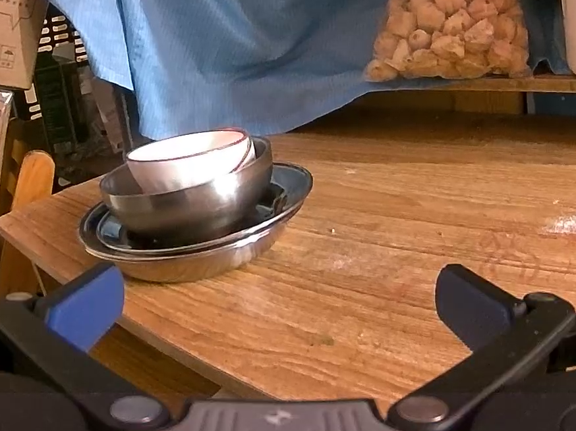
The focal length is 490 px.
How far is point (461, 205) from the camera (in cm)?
33.3
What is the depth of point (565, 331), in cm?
6.8
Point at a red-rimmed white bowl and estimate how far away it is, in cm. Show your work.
Pixel: (176, 163)
Edges: (131, 173), (252, 146)
Size in pixels = √((252 - 131)² + (173 - 146)²) = 124 px
Actual size ≈ 8.3 cm
Distance = focal length · actual size / size in pixels = 490 · 8.3 / 124 = 32.8 cm
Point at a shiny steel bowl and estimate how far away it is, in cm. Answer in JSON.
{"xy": [198, 214], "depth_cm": 29.3}
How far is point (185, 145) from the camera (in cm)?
36.5
